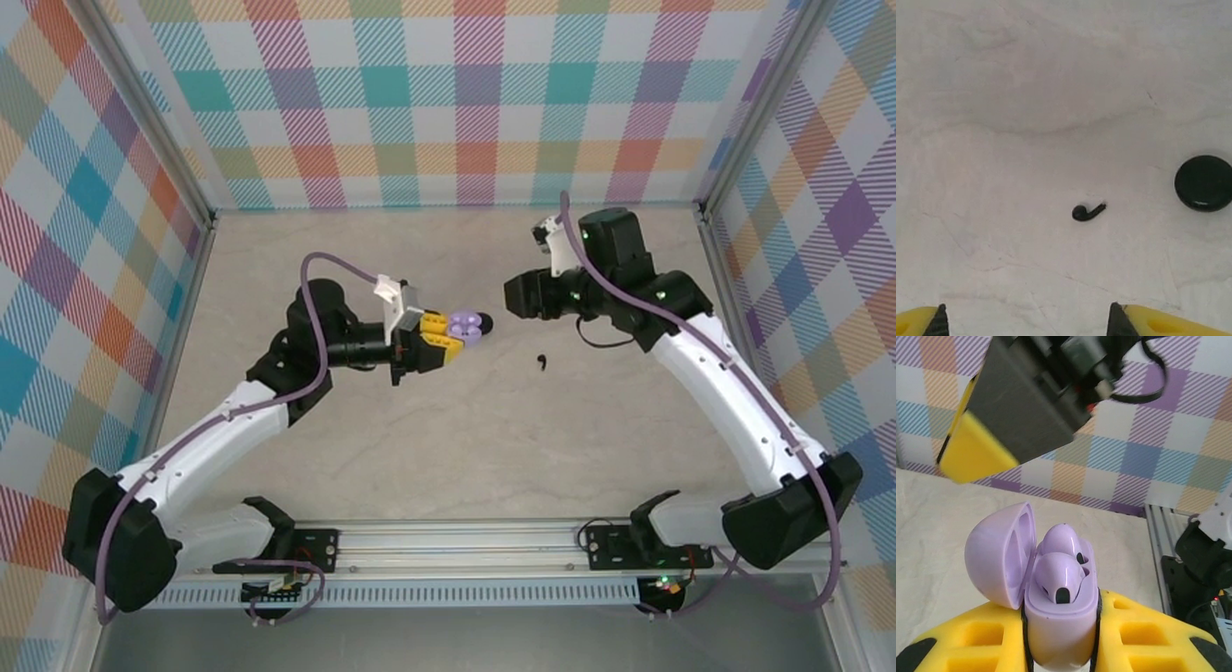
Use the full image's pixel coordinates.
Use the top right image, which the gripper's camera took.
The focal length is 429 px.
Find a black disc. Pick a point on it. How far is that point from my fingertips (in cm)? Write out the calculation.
Where the fingertips would meet: at (1027, 327), depth ≈ 9.3 cm
Black disc: at (1206, 183), depth ≈ 35.4 cm
Forward = object depth - fingertip depth = 35.4 - 9.3 = 26.1 cm
Right of the fingertips ≈ 15.3 cm
Down from the fingertips ≈ -2.1 cm
Total distance = sqrt(forward^2 + right^2 + down^2) = sqrt(26.1^2 + 15.3^2 + (-2.1)^2) = 30.3 cm
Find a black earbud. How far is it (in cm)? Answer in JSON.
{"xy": [1085, 214], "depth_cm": 40.2}
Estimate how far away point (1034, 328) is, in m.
0.389
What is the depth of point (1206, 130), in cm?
38.8
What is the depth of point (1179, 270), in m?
0.356
